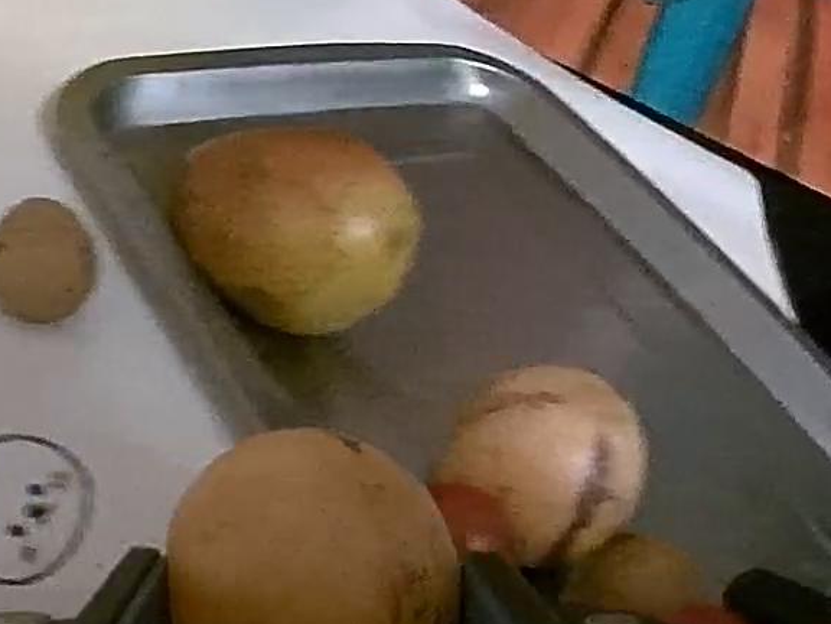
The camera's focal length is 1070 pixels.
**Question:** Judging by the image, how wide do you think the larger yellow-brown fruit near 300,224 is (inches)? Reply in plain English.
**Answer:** The true width of the larger yellow-brown fruit near 300,224 is 2.3 inches.

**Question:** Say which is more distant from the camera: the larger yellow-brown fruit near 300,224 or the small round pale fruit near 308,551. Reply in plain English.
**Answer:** Checking the larger yellow-brown fruit near 300,224 against the small round pale fruit near 308,551, the farther from the camera turns out to be the larger yellow-brown fruit.

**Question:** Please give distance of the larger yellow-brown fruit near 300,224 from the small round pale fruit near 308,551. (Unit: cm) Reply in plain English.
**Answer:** The segment joining the larger yellow-brown fruit near 300,224 and the small round pale fruit near 308,551 has a length of 11.9 centimeters.

